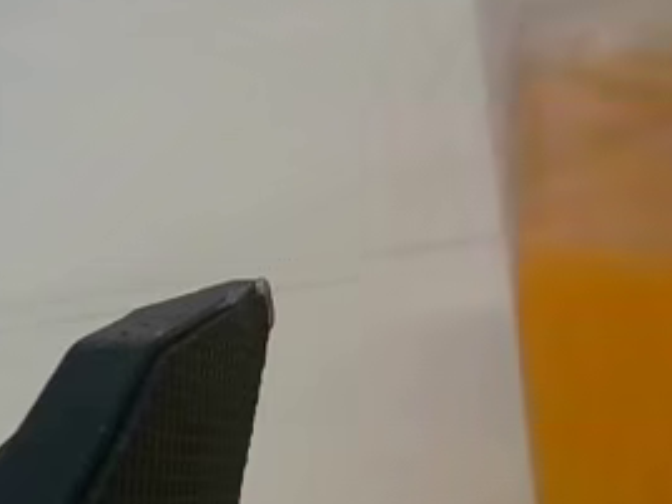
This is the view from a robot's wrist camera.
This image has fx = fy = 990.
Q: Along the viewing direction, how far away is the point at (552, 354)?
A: ~10.2 centimetres
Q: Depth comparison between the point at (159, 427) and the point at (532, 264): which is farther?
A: the point at (532, 264)
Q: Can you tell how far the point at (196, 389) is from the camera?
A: ~8.4 centimetres
